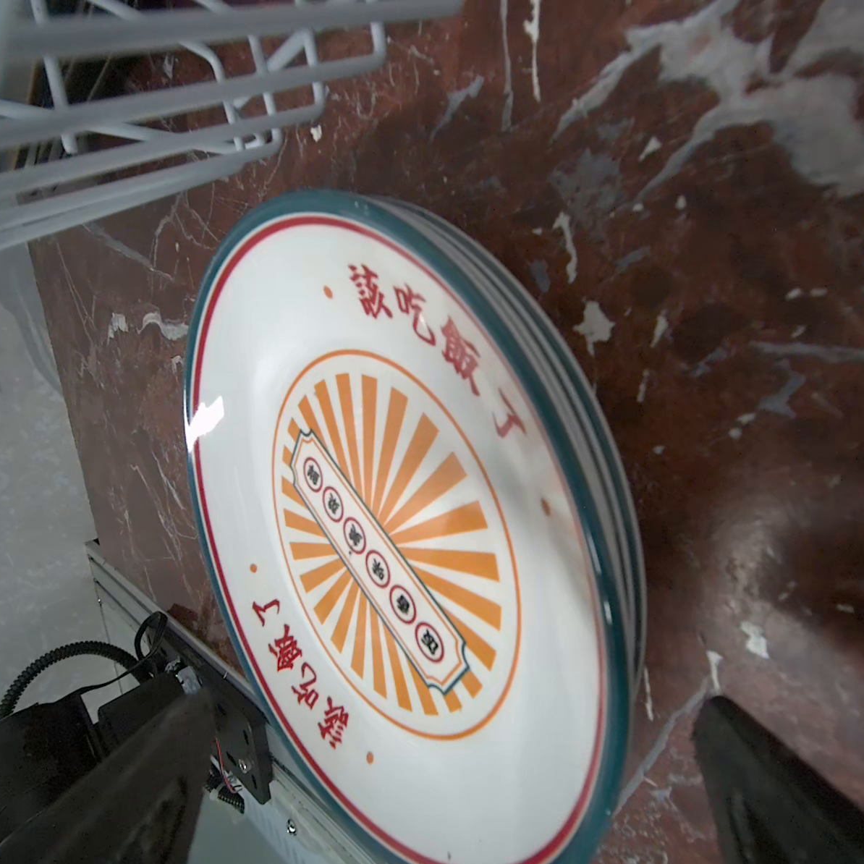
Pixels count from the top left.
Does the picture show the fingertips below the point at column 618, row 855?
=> No
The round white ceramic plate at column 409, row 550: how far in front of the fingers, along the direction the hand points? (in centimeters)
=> 7cm
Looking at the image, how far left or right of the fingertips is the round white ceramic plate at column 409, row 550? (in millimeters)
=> Left: 11mm
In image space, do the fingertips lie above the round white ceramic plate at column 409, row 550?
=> No
